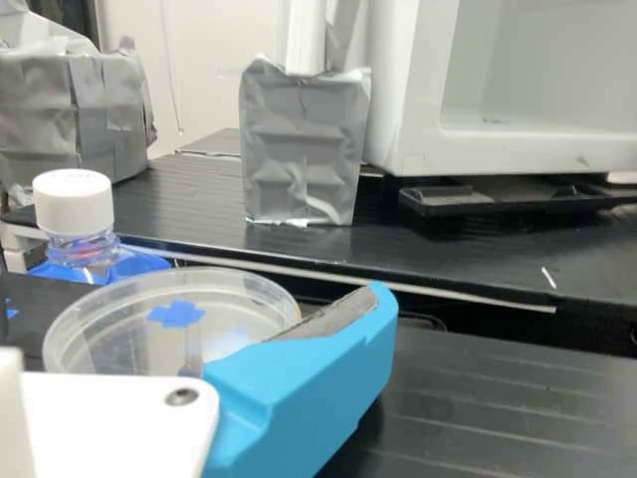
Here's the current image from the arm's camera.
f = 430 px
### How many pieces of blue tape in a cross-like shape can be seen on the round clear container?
Just one.

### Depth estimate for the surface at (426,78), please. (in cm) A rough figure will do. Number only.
32

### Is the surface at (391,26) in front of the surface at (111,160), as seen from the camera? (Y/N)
Y.

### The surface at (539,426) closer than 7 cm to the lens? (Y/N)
N.

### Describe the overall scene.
A blue gripper finger and a white part with a metal fastener are in the foreground, next to a round clear plastic container and a white-capped bottle. Behind them is a raised black surface holding objects wrapped in silver-grey material. A large white boxy object with an open, recessed front is at the upper right.

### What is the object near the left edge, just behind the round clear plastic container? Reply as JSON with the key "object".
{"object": "bottle with a white cap"}

